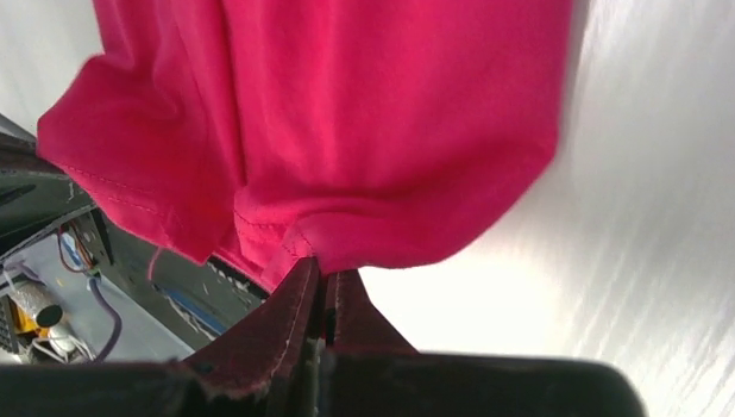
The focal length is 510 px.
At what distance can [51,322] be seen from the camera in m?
0.733

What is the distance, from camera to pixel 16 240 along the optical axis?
219 mm

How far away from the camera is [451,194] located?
0.504ft

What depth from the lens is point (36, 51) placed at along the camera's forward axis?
34.1cm

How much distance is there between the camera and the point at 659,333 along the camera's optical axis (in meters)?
0.146

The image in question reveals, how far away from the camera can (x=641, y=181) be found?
129 millimetres

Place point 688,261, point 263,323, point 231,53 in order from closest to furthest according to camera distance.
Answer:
point 263,323 < point 688,261 < point 231,53

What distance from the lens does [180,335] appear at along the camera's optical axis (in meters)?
0.418

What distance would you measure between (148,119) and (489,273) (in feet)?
0.522

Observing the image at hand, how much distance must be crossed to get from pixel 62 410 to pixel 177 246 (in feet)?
0.643

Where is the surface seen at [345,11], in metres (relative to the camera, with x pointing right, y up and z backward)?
(-0.006, 0.056, -0.144)

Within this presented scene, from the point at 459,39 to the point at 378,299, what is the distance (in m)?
0.124

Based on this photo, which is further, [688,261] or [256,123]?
[256,123]

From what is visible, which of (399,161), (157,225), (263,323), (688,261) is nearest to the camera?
(263,323)

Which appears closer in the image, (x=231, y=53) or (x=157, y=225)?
(x=231, y=53)

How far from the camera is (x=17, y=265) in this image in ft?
2.431

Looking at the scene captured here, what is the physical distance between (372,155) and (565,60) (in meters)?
0.065

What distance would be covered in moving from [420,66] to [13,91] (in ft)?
1.395

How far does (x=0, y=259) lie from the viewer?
0.217 m

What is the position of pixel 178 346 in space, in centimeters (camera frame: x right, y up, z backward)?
(-16.5, -12.0, -43.5)

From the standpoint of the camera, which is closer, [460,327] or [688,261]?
[688,261]

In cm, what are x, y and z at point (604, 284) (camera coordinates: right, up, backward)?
(6.8, -2.2, -14.9)

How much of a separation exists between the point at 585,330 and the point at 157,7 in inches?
7.90
